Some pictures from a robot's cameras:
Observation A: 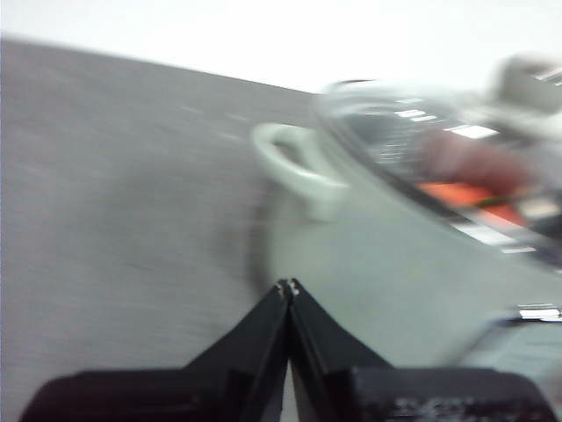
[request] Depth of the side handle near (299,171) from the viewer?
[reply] 20.4 centimetres, roughly.
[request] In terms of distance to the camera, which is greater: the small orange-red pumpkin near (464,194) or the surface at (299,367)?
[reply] It would be the small orange-red pumpkin near (464,194).
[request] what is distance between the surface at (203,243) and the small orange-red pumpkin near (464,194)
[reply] Roughly 20.5 centimetres.
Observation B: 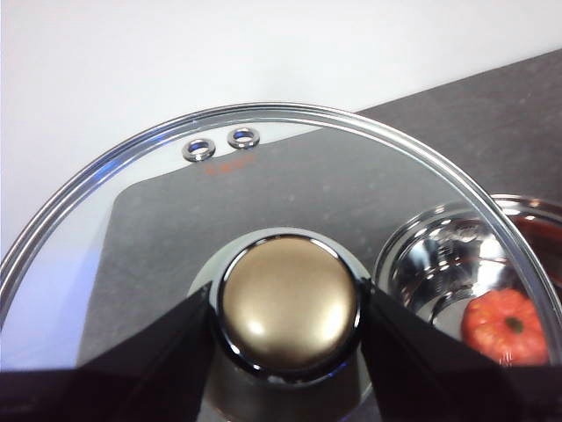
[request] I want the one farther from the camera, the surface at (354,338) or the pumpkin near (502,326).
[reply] The pumpkin near (502,326), it's more distant.
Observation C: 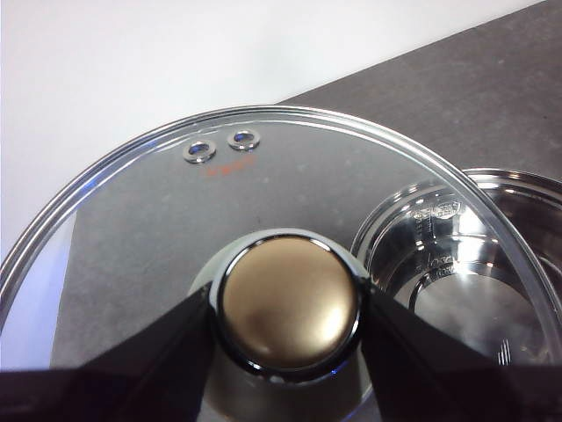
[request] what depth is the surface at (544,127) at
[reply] About 60.5 centimetres.
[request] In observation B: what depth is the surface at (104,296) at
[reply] Approximately 66.8 centimetres.
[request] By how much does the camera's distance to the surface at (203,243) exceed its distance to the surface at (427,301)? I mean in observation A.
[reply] 14.4 centimetres, approximately.
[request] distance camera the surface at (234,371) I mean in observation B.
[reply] Maybe 11.1 centimetres.
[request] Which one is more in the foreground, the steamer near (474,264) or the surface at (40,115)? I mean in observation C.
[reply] The steamer near (474,264), I think.
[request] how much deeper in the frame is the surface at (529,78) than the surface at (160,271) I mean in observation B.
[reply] I'd say 13.7 centimetres.
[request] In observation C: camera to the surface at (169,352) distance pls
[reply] Somewhere near 8.8 centimetres.
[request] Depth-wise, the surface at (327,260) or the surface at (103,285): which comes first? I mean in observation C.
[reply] The surface at (327,260) sits closer.
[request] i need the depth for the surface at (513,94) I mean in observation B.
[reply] Depth: 78.4 centimetres.
